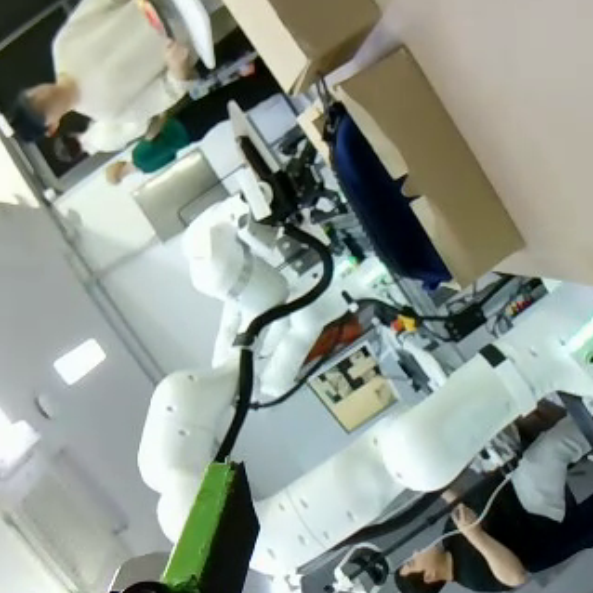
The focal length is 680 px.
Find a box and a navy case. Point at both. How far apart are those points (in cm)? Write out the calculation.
Box: at (435, 166), depth ≈ 65.4 cm
Navy case: at (370, 196), depth ≈ 68.4 cm
Gap across the image ≈ 6.9 cm
Depth gap = 68.4 - 65.4 = 3.0 cm
Straight-line distance = sqrt(gap across the image^2 + depth gap^2) = sqrt(6.9^2 + 3.0^2) = 7.5 cm
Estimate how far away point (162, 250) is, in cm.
580.2
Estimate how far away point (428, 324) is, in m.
2.471
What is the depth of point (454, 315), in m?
2.404
